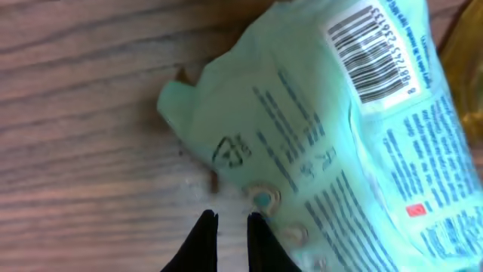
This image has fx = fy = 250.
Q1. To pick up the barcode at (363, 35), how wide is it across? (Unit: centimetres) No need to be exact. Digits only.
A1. 2

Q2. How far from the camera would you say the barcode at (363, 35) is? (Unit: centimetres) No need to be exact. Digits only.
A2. 8

